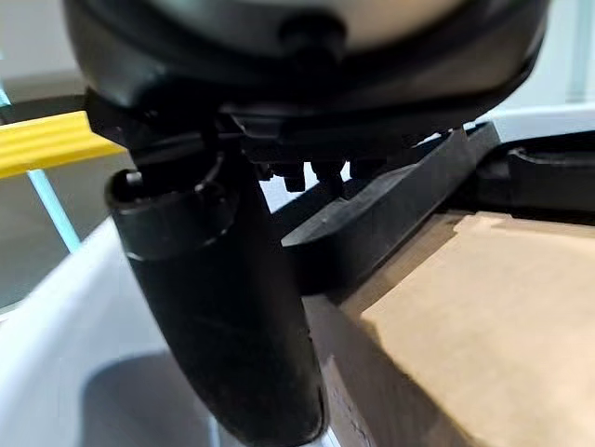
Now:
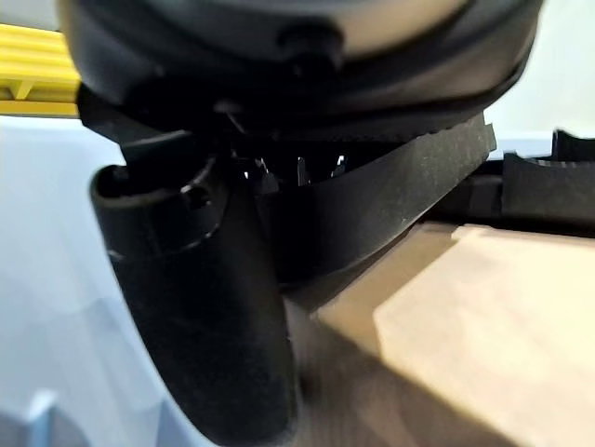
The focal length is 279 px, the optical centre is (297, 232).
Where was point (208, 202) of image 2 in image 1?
on the gripper
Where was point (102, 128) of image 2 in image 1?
on the gripper
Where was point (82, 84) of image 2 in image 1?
on the gripper
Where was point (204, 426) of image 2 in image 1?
on the gripper
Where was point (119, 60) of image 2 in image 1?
on the gripper
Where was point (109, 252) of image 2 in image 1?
on the gripper
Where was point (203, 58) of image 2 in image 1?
on the gripper
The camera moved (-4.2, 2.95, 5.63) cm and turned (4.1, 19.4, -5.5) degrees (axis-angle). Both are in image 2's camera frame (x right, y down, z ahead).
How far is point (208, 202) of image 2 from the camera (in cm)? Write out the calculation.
Same point in image 1: it moves with the camera, so can't triangulate
Estimated depth ≈ 5.4 cm
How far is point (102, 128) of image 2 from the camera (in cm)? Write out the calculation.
Same point in image 1: it moves with the camera, so can't triangulate
Estimated depth ≈ 5.5 cm
